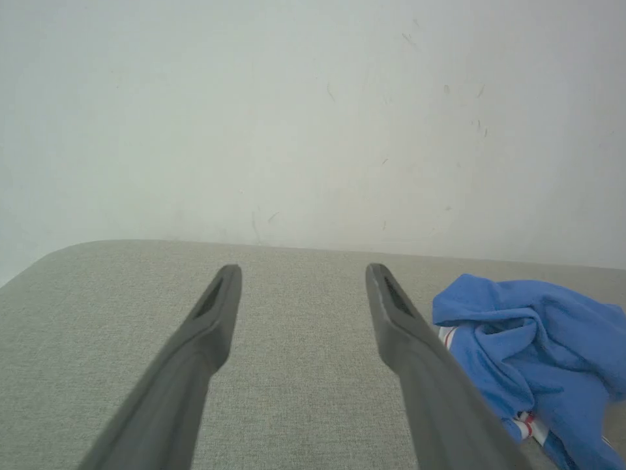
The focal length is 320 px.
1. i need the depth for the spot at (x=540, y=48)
527 mm
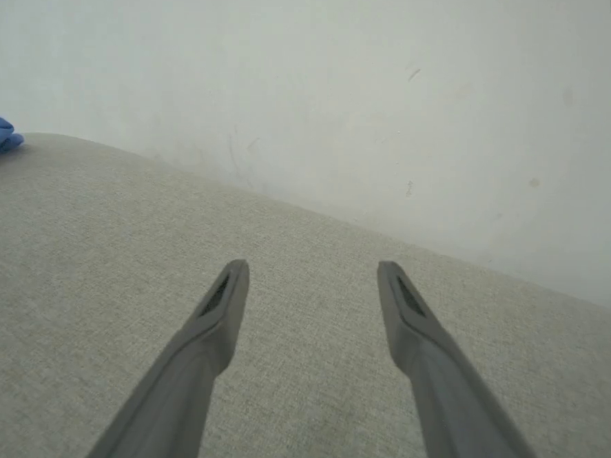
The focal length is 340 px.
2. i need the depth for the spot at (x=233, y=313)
93 mm
